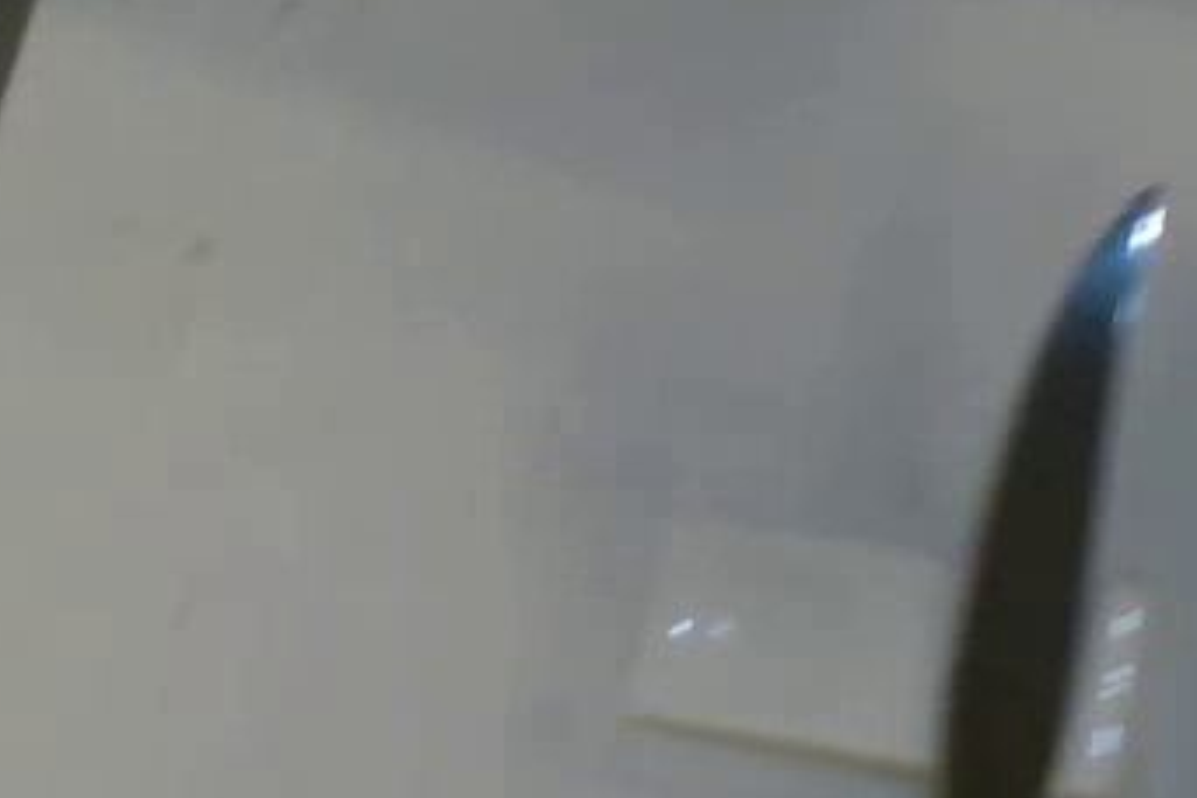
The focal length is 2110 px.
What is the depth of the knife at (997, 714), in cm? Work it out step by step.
Actual span ≈ 1.8 cm
Opposite edges: (947, 703), (1063, 729)
Apparent span = √((1063 − 947)² + (729 − 703)²) = 119 px
Distance from the camera = focal length × actual span / apparent span = 2110 × 1.8 / 119 = 31.9 cm
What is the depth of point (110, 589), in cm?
34.8
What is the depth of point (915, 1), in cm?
33.4
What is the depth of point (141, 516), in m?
0.35
